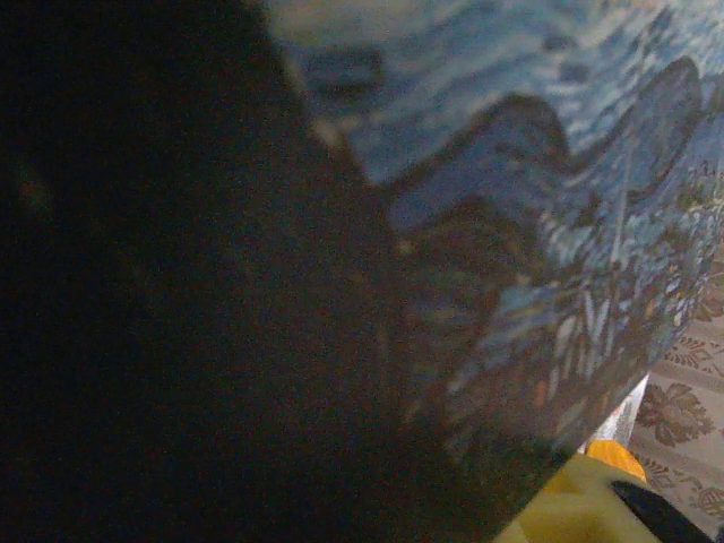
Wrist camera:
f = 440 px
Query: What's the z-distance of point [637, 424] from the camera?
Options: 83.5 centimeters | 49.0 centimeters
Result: 49.0 centimeters
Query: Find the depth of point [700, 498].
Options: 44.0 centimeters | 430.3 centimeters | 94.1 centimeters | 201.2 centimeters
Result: 44.0 centimeters
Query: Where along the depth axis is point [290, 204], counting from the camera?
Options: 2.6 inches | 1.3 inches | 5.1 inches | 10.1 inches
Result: 1.3 inches
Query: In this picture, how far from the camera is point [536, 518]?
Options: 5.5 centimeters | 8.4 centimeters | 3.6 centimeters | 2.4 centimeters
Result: 5.5 centimeters
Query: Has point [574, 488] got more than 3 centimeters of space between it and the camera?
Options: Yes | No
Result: Yes
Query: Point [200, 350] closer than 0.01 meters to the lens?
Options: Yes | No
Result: No
